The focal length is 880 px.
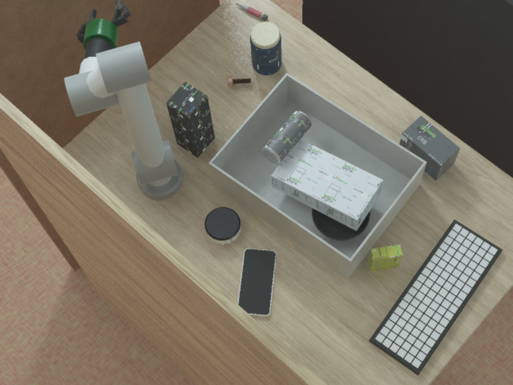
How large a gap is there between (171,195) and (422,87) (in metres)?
0.920

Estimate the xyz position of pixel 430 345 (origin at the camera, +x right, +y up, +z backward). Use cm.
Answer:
(38.5, -33.7, -194.4)

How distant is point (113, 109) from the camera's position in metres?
2.238

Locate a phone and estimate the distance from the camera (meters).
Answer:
[257,281], 2.029 meters

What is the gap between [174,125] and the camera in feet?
6.861

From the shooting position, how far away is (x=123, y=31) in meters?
2.327

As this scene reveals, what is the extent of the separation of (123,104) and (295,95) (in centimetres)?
51.1

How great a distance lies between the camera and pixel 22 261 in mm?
3087

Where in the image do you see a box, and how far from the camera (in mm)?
(327, 184), 2023 mm

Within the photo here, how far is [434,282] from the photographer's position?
2.005m

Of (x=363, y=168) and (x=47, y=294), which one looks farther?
(x=47, y=294)

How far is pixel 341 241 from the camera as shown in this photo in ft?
6.780

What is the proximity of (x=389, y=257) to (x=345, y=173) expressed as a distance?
220mm

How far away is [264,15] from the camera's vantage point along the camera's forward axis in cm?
231.6

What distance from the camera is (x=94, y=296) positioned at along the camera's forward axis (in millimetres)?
3025

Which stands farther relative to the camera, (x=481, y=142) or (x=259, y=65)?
(x=481, y=142)

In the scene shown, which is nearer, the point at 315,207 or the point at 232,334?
the point at 232,334

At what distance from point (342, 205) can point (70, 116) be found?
84.2 cm

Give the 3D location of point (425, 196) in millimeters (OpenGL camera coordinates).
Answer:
(403, -11, -2107)
